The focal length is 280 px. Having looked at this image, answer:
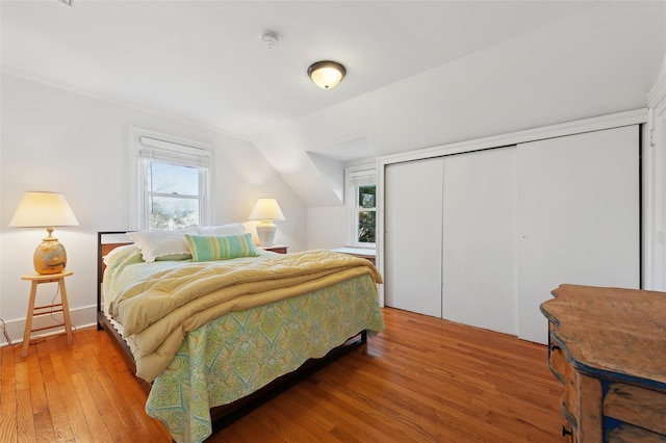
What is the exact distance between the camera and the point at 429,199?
320 cm

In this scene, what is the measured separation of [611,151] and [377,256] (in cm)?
237

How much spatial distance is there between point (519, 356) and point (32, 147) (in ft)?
15.0

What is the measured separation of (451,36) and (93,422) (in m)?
3.19

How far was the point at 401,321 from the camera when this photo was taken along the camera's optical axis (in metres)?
3.00

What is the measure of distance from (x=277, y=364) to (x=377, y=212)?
240 cm

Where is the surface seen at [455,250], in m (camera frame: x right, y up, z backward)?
(1.33, -0.31, -3.01)

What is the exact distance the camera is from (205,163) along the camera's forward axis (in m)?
3.66

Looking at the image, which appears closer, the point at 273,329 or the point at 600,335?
the point at 600,335

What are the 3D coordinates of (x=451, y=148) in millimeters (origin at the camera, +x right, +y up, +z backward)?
(1279, 794, -2998)

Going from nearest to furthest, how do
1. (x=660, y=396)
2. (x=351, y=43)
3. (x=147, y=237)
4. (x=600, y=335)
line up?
1. (x=660, y=396)
2. (x=600, y=335)
3. (x=351, y=43)
4. (x=147, y=237)

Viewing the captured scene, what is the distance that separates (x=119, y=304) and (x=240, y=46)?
1.87 m

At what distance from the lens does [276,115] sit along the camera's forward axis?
133 inches

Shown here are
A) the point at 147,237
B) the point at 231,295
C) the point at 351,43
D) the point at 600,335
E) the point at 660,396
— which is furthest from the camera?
the point at 147,237

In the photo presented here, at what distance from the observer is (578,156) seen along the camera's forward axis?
7.63ft

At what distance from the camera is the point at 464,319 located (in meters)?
2.94

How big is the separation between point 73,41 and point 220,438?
2.80 meters

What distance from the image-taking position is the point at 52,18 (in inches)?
70.3

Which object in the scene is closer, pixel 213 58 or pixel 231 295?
pixel 231 295

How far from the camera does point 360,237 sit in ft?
14.8

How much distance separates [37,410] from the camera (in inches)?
61.5

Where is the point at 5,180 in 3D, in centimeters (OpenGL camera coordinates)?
(-280, 35, -237)

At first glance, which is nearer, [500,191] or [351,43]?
[351,43]
